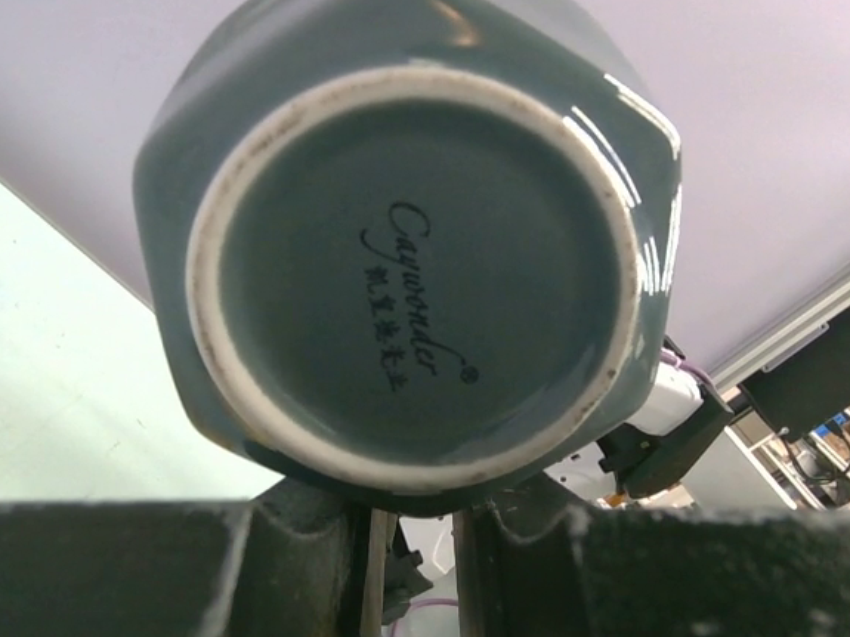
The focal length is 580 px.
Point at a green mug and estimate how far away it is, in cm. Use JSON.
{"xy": [408, 176], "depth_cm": 6.4}
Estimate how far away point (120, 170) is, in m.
0.73
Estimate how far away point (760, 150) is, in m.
0.70
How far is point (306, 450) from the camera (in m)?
0.07
